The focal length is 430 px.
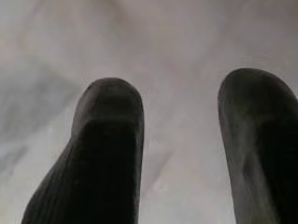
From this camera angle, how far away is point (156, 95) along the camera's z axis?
0.677 m

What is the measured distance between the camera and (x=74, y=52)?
2.305 ft

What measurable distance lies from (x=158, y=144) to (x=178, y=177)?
5.9 cm

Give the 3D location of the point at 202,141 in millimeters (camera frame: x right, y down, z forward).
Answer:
(79, 44, 666)

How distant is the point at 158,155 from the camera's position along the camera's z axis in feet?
2.226

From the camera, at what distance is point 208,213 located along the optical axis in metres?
0.667

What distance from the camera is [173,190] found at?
675 mm

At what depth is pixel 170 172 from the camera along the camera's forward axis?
0.675 metres

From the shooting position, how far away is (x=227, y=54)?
65.9cm

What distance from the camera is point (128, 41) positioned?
686 millimetres

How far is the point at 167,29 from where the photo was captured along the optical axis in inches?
26.58

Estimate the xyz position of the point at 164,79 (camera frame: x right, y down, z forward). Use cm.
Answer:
(2.4, -5.0, 67.5)

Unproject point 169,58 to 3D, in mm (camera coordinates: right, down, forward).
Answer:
(31, -81, 674)
